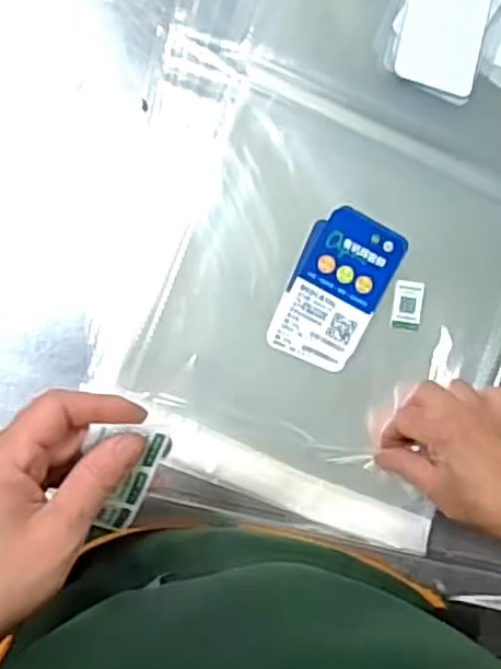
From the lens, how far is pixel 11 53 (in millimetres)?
516

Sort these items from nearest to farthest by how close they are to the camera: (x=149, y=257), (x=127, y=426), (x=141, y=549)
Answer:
(x=127, y=426), (x=141, y=549), (x=149, y=257)

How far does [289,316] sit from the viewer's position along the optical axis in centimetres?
51.6

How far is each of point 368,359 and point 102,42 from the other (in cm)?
30.0

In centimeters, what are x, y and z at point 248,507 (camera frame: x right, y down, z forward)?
(-0.1, 11.9, 49.8)

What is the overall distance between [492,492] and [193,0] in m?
0.40

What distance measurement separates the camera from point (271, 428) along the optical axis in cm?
51.2

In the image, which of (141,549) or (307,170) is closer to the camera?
(141,549)

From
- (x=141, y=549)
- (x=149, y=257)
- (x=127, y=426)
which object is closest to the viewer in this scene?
(x=127, y=426)

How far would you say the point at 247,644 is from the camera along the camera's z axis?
257 millimetres

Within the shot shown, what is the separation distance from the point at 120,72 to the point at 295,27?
0.13 m

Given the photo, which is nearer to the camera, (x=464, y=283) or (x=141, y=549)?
(x=141, y=549)

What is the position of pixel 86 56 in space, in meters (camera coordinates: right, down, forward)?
(-0.117, -0.200, 0.521)

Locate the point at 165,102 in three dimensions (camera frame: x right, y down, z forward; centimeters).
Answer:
(-6.1, -16.9, 52.3)

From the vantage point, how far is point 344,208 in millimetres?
520

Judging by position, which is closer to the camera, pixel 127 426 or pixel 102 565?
pixel 127 426

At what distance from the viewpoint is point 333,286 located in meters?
0.52

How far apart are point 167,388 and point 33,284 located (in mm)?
118

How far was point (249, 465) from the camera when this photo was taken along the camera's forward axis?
50.7 cm

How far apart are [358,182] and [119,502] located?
289mm

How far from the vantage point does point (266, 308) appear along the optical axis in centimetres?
51.5

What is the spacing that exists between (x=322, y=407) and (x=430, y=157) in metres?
0.20

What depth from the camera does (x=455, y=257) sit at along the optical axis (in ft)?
1.72
